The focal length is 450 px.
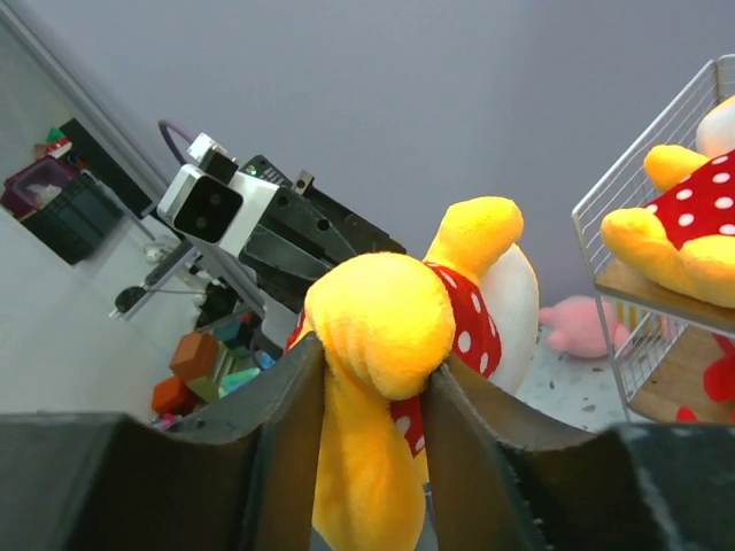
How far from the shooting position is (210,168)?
300 millimetres

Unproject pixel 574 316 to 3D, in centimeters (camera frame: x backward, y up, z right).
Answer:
(-73.5, -5.5, 32.3)

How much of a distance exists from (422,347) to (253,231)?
21.5 centimetres

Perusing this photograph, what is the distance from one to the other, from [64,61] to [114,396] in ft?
8.21

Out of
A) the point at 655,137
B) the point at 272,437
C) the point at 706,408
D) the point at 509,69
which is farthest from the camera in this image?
the point at 509,69

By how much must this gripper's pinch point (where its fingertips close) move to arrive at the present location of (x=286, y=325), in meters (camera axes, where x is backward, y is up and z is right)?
(-0.438, -0.038, -0.116)

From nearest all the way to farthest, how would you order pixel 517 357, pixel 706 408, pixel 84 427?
pixel 84 427 < pixel 517 357 < pixel 706 408

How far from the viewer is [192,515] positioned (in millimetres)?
49

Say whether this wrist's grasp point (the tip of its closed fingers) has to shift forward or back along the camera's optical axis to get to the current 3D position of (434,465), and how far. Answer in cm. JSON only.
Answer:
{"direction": "back", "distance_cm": 3.9}

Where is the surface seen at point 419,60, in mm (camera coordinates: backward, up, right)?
(-596, 295, 57)

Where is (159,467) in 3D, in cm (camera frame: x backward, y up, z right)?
(-4.1, -1.7, -2.0)

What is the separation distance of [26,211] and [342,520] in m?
3.33

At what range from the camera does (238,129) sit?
64.0cm

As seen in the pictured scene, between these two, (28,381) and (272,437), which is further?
(28,381)

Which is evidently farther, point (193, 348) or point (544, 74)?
point (193, 348)

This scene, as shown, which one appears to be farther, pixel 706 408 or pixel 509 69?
pixel 509 69

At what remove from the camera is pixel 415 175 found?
0.69 meters

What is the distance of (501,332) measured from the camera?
0.642ft

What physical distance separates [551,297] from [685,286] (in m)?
0.59

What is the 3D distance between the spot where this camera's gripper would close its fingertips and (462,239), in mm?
62

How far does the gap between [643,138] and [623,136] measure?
15.69 inches

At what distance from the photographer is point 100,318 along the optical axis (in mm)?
2721

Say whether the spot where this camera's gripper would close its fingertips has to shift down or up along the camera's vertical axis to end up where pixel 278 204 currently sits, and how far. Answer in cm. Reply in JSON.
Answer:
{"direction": "up", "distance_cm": 6.9}

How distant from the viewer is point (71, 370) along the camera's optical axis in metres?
2.46

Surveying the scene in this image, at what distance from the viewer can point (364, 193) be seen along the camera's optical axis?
2.320ft

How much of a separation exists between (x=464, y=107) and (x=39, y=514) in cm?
67.5

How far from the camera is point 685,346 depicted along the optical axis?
0.44 m
